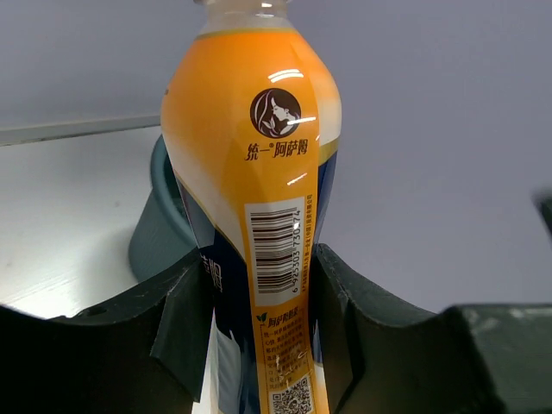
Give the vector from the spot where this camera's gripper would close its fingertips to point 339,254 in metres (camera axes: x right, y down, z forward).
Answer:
(0.128, 0.070, 0.530)

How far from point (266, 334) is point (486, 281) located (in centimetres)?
51.8

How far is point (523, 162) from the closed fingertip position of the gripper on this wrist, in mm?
435

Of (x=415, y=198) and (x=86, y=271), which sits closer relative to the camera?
(x=86, y=271)

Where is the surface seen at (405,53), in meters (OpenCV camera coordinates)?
(0.188, -0.233, 0.494)

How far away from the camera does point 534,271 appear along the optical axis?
0.46 meters

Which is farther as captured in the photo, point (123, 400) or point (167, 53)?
point (167, 53)

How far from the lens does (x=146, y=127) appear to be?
2.234ft

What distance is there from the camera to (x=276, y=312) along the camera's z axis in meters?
0.11

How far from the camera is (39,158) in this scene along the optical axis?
0.53 meters

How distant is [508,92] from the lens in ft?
1.38

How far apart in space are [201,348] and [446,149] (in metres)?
0.49

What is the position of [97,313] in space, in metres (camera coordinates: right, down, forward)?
(-0.039, 0.022, 0.072)

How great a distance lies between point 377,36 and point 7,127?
59.2 centimetres

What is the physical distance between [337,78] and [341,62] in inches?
0.99

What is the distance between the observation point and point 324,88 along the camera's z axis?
0.10 metres

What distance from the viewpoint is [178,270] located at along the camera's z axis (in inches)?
4.20

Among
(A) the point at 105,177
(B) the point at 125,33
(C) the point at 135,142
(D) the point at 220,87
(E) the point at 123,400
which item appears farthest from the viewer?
(C) the point at 135,142

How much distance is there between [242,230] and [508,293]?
53.9 cm

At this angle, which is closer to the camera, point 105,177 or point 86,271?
point 86,271

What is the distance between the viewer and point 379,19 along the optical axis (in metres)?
0.50

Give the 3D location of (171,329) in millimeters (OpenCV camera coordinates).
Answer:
(-27, 29, 84)

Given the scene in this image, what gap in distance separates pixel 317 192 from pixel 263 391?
0.235ft

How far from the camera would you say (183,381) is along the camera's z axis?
0.310 ft

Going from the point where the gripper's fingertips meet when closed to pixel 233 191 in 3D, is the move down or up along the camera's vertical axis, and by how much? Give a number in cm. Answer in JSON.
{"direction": "up", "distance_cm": 2.2}

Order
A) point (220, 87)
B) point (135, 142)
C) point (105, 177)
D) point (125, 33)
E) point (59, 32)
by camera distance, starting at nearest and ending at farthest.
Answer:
point (220, 87) → point (59, 32) → point (125, 33) → point (105, 177) → point (135, 142)

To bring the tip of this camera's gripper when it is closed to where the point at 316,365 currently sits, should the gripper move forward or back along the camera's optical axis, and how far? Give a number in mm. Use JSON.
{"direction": "back", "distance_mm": 25}
